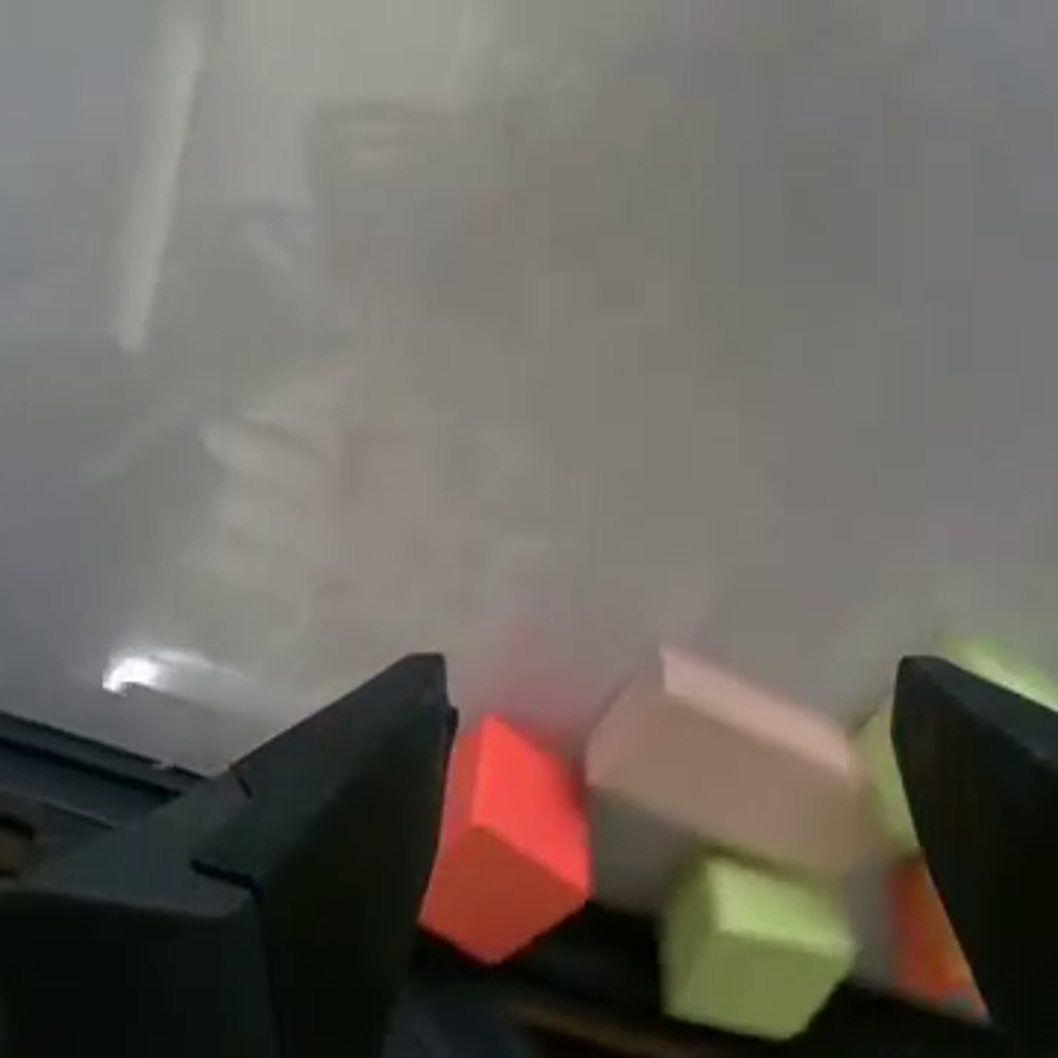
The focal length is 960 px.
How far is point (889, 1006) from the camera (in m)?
0.22
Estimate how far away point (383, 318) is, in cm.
16.1
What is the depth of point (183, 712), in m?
0.20
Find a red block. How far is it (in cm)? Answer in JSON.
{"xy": [506, 891], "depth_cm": 18.4}
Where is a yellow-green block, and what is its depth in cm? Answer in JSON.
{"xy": [756, 927], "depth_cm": 19.5}
